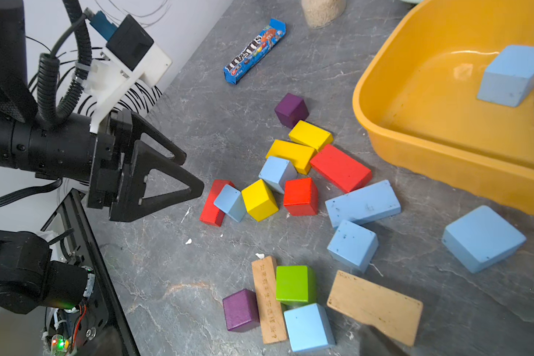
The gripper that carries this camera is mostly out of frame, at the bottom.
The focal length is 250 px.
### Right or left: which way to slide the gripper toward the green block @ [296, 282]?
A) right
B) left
A

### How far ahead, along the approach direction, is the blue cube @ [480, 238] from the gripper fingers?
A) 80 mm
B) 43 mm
A

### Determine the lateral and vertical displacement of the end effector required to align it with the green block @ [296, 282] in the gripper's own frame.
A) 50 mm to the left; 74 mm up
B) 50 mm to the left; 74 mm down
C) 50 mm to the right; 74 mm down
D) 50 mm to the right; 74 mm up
C

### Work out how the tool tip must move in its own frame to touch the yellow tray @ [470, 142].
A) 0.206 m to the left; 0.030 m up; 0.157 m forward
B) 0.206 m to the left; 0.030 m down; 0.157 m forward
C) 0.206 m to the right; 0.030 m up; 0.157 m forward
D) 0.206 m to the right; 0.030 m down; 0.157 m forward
C

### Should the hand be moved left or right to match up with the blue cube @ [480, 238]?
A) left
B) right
B

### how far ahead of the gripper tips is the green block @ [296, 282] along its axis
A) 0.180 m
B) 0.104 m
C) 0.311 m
B

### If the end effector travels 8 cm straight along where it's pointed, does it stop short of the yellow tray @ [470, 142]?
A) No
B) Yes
B

